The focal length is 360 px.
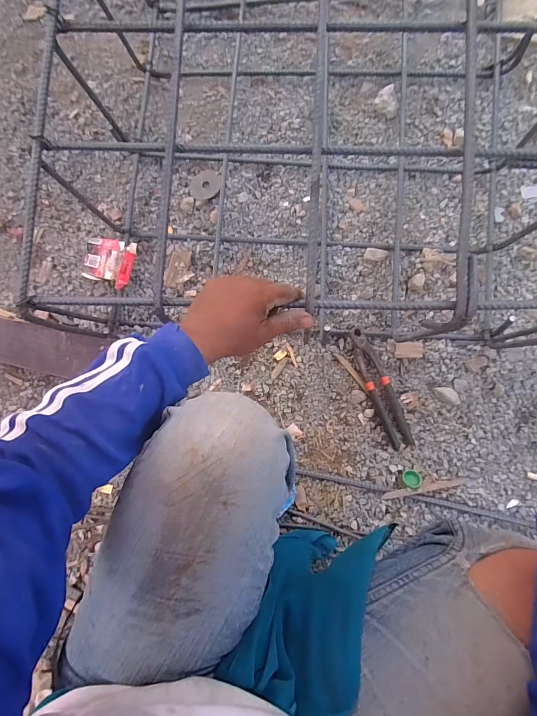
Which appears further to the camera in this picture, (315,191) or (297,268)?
(297,268)

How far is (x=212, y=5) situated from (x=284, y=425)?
0.851m

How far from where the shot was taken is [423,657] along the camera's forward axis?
0.310 meters

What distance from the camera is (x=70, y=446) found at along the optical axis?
10.96 inches

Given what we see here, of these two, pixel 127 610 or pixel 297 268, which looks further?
pixel 297 268

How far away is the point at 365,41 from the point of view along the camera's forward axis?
0.700 m

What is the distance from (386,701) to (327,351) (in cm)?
46.8

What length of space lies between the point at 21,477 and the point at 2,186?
2.547 feet

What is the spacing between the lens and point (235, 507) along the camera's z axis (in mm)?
281

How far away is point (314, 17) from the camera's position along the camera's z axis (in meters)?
0.718

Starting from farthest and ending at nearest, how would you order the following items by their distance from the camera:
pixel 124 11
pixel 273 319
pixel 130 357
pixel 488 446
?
pixel 124 11, pixel 488 446, pixel 273 319, pixel 130 357

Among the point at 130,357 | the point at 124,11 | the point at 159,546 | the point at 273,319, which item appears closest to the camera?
the point at 159,546

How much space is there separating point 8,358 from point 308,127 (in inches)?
28.92

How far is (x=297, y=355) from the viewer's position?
666 millimetres

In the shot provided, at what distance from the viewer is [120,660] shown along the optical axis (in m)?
0.307

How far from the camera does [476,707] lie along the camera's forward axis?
0.286m

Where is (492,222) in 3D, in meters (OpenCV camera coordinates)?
(0.399, -0.241, 0.645)

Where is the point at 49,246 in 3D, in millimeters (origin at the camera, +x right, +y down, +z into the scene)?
(-444, -227, 732)

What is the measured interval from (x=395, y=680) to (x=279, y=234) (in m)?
0.646

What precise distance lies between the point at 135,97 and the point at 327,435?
0.778 m

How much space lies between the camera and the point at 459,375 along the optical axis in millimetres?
641

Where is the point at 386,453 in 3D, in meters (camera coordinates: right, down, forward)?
(0.210, 0.170, 0.640)

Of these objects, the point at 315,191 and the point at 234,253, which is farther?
the point at 234,253
